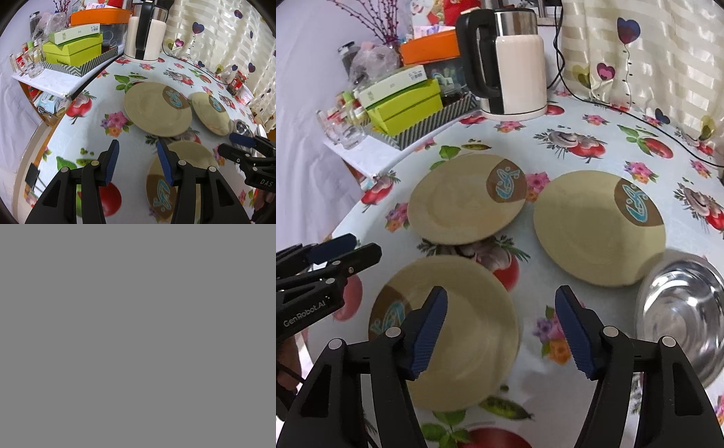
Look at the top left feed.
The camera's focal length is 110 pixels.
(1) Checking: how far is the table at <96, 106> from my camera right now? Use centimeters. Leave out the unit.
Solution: 21.0
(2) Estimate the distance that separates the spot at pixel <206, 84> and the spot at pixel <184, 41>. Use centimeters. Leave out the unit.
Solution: 26.7
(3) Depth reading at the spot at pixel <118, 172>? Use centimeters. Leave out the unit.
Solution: 14.3
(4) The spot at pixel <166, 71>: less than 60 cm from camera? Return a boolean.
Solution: true
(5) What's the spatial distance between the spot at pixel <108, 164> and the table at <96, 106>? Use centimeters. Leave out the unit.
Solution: 15.9
